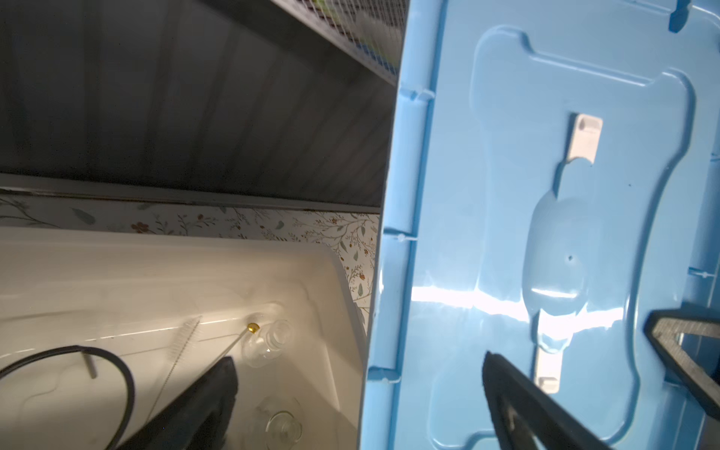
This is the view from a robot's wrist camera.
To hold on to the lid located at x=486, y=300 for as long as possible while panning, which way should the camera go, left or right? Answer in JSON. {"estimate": "right"}
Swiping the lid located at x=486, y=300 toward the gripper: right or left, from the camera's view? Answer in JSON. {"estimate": "left"}
